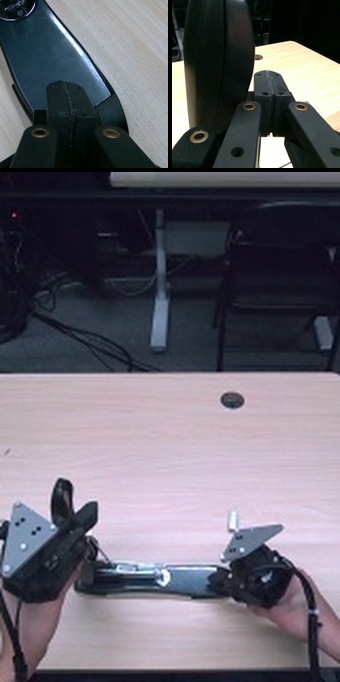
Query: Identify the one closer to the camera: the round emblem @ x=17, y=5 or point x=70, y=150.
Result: Point x=70, y=150.
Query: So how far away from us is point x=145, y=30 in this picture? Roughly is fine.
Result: 6 in.
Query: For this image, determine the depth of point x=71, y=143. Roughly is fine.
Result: 3 in.
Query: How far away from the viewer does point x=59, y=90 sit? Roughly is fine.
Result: 4 in.
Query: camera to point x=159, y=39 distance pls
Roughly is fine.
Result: 6 in.
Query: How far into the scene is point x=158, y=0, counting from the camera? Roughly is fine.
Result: 7 in.
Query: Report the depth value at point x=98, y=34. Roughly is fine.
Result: 6 in.
